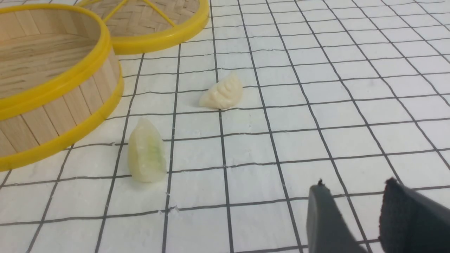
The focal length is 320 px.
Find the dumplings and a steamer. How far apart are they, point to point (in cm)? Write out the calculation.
Dumplings: at (146, 151), depth ≈ 27.6 cm
Steamer: at (59, 83), depth ≈ 28.2 cm
Difference in the image plane ≈ 9.8 cm
Depth difference = 28.2 - 27.6 = 0.6 cm
Distance = √(difference in the image plane² + depth difference²) = √(9.8² + 0.6²) = 9.8 cm
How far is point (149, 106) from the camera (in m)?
0.36
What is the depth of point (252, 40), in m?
0.46
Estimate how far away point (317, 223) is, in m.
0.09
